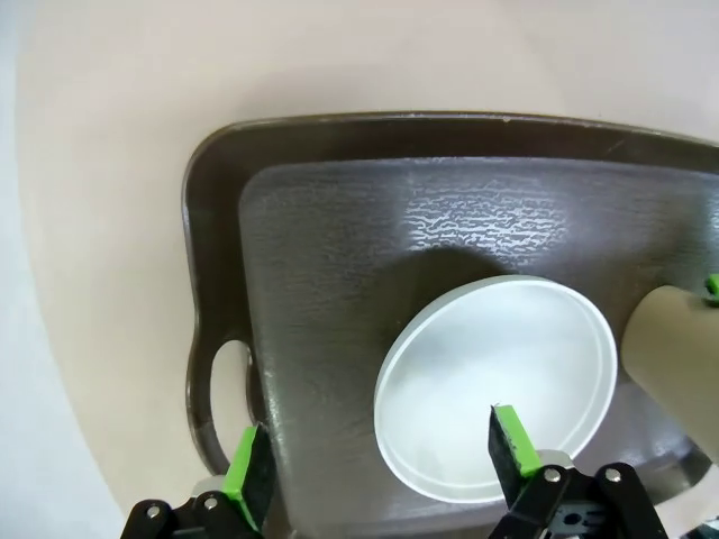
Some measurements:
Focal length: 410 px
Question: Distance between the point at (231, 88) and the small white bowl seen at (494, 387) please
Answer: 19.9 centimetres

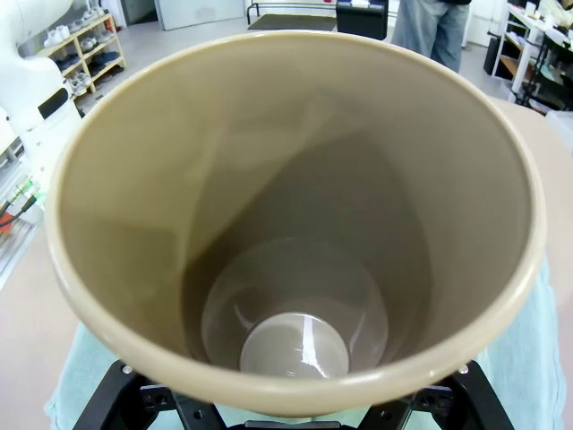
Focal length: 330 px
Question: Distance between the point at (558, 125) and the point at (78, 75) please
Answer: 361.3 centimetres

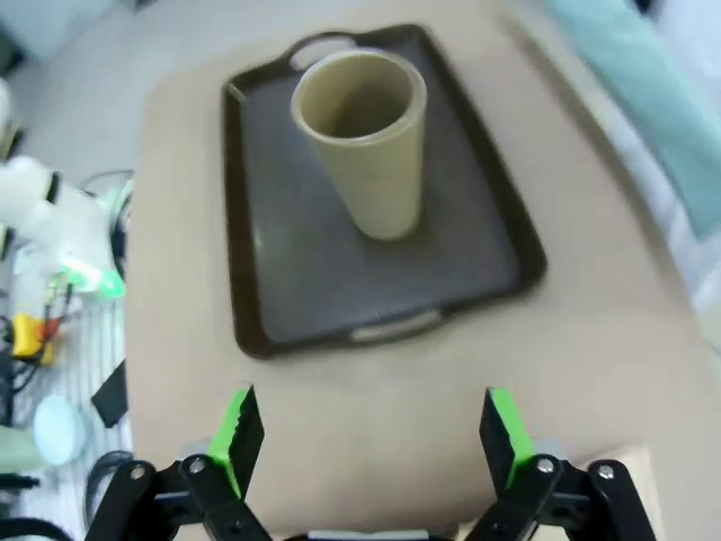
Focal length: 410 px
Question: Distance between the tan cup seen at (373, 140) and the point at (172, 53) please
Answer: 256.5 centimetres

